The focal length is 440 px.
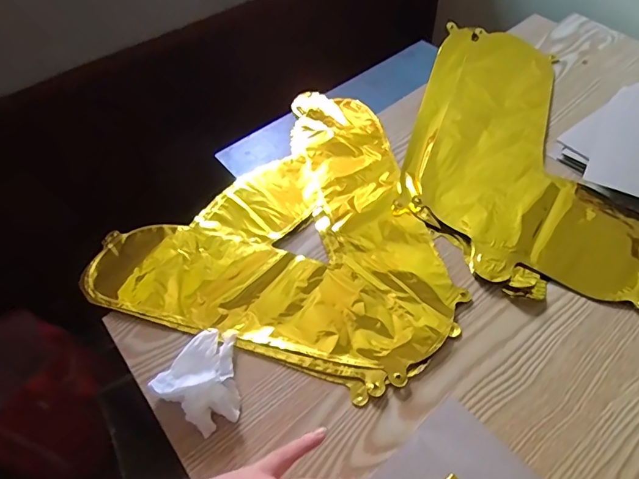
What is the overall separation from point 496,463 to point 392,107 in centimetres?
45.7

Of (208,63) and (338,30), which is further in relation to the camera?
(338,30)

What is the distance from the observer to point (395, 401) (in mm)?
380

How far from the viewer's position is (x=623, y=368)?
0.386m

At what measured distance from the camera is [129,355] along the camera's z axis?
1.382 feet

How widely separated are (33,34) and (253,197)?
48.8cm

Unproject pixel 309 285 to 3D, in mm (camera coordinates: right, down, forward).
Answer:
(-11, 47, 446)

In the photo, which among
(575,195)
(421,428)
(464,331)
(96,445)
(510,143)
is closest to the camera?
(421,428)

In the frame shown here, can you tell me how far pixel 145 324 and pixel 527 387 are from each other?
1.176 feet

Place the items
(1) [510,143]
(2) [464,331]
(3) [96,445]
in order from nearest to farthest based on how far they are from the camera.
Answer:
(2) [464,331]
(1) [510,143]
(3) [96,445]

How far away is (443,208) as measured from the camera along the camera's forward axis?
49.5cm

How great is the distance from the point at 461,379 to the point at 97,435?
0.762 metres

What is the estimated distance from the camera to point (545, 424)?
0.364 meters

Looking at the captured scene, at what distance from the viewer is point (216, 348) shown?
1.303 feet

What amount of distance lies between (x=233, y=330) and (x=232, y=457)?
0.109 meters

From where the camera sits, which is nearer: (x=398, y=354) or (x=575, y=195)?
(x=398, y=354)

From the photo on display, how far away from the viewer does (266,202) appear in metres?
0.522

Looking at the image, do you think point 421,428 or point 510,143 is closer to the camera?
point 421,428

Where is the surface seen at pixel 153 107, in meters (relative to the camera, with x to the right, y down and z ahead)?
(-0.351, -0.279, 0.929)

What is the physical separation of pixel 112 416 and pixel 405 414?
0.706 meters

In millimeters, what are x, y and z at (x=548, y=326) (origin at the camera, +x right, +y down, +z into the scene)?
(214, 81, 412)

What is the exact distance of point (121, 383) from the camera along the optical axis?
2.808 feet

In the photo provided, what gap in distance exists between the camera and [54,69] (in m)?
0.788
